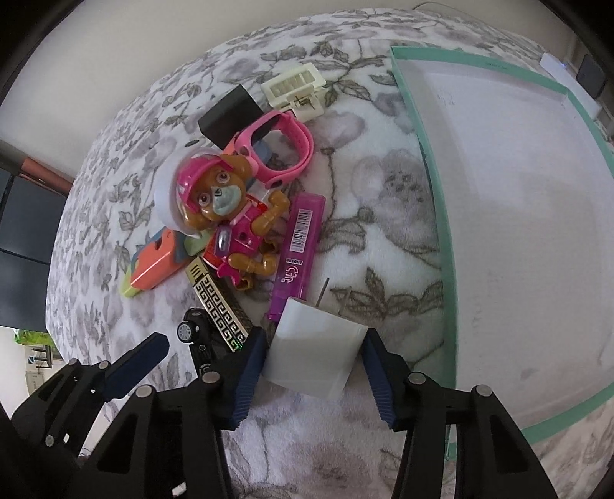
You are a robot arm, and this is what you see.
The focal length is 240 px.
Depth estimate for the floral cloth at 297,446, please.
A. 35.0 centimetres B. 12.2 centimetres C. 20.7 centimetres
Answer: B
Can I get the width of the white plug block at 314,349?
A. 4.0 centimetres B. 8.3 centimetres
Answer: A
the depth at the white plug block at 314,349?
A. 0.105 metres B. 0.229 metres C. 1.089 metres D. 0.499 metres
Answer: A
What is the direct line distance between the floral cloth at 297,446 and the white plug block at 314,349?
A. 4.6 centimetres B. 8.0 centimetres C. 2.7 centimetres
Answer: B
